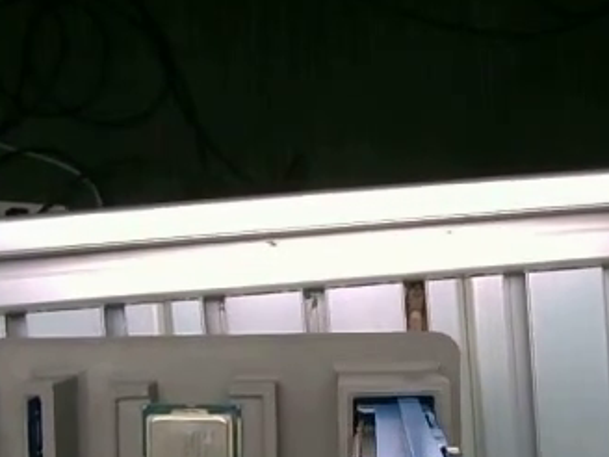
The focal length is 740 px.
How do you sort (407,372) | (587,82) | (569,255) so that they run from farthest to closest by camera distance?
(587,82) → (569,255) → (407,372)

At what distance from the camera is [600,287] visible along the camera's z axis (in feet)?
0.94

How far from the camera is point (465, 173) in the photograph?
3.744ft

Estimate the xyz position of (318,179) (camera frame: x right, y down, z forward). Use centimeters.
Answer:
(2.3, -7.4, 115.1)

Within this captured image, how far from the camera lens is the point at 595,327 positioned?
0.28m

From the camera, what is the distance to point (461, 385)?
11.31 inches

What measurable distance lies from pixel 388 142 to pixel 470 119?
5.17 inches

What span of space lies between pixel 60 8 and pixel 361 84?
0.48 meters

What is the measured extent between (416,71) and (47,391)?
974 mm

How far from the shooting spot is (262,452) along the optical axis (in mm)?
272

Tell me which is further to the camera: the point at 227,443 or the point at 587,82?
the point at 587,82

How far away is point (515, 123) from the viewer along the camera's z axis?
1141 mm

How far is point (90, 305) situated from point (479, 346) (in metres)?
0.16

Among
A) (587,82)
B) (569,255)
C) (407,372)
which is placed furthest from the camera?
(587,82)

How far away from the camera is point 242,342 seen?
287 millimetres

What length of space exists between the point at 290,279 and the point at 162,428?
75 mm

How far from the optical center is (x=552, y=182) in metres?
0.29

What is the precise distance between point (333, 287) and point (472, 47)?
3.100 feet

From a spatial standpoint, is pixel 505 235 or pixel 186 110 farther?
pixel 186 110

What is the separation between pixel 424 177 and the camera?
1.14 m

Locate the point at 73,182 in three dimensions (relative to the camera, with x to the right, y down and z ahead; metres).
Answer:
(-0.353, -0.067, 1.173)

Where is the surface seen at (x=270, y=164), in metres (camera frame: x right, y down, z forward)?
(-0.051, -0.096, 1.157)

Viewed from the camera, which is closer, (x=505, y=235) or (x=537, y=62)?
(x=505, y=235)
